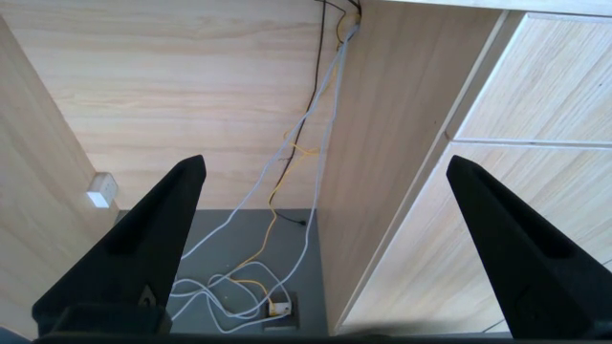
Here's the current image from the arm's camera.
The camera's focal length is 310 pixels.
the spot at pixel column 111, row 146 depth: 90 centimetres
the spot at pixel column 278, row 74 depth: 75 centimetres
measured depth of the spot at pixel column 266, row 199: 111 centimetres
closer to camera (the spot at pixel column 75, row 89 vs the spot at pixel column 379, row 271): The spot at pixel column 379, row 271
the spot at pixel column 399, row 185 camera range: 44 centimetres
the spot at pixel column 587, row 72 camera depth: 29 centimetres
